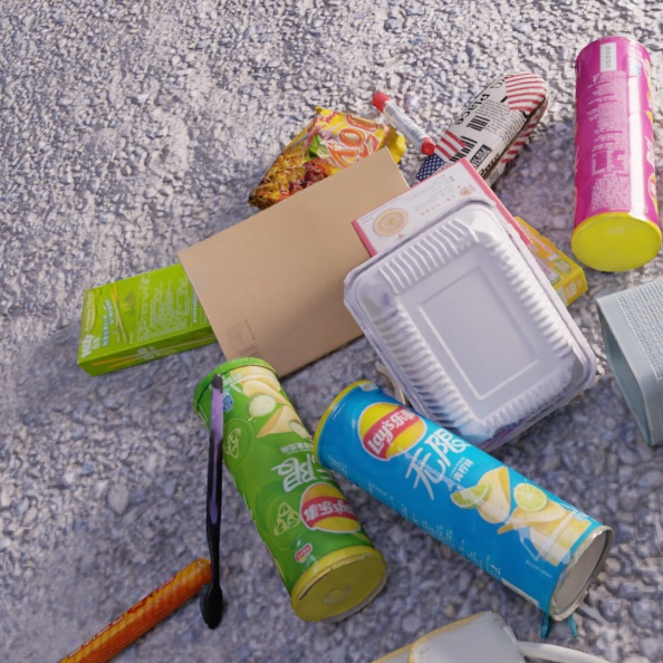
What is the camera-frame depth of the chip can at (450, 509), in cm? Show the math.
Opposite edges: (321, 415), (593, 581)
Physical span across the line of sight ≈ 21.9 cm
Apparent span = √((593 − 321)² + (581 − 415)²) = 319 px
Focal length ≈ 1020 px
Depth = focal length × physical span ÷ apparent span = 1020 × 21.9 ÷ 319 = 70.0 cm
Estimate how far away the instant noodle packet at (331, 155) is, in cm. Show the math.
Opposite edges: (249, 195), (405, 141)
Physical span across the line of sight ≈ 15.7 cm
Apparent span = √((405 − 249)² + (195 − 141)²) = 165 px
Depth = focal length × physical span ÷ apparent span = 1020 × 15.7 ÷ 165 = 97.1 cm
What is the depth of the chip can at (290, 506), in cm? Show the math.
Opposite edges: (226, 361), (354, 613)
Physical span across the line of sight ≈ 21.3 cm
Apparent span = √((354 − 226)² + (613 − 361)²) = 283 px
Depth = focal length × physical span ÷ apparent span = 1020 × 21.3 ÷ 283 = 76.8 cm
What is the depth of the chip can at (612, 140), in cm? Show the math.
Opposite edges: (618, 35), (616, 272)
Physical span across the line of sight ≈ 20.1 cm
Apparent span = √((618 − 616)² + (272 − 35)²) = 237 px
Depth = focal length × physical span ÷ apparent span = 1020 × 20.1 ÷ 237 = 86.5 cm
